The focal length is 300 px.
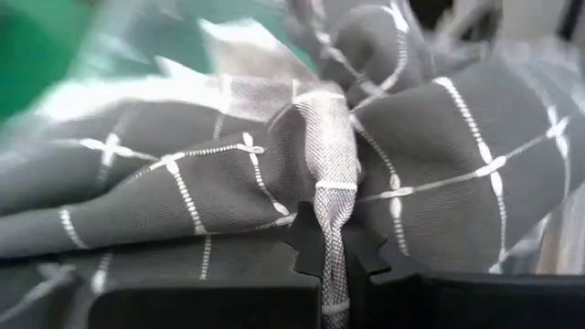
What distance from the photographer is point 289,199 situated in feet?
0.415

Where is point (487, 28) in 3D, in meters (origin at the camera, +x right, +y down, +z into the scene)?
(0.189, -0.135, 0.289)

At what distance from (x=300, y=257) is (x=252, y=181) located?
0.222 feet

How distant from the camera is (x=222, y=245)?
13.1 cm

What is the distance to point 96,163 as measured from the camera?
144 mm

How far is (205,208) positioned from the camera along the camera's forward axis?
0.414 ft

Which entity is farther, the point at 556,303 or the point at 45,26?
the point at 45,26

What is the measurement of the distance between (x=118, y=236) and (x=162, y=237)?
0.019 metres

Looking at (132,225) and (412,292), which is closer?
(412,292)

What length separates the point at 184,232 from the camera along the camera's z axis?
0.417 ft

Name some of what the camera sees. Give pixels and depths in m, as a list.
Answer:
- dark grey plaid towel (183,191): 0.129 m

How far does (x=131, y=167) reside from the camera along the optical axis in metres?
0.150

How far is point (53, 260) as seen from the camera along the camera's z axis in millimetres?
128

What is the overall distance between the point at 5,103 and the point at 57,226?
0.266m

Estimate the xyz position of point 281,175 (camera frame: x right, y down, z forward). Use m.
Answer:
(-0.006, 0.004, 0.127)

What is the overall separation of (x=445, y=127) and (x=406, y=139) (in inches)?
0.59

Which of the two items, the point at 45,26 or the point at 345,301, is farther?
the point at 45,26

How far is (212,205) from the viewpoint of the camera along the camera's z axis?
0.127 m
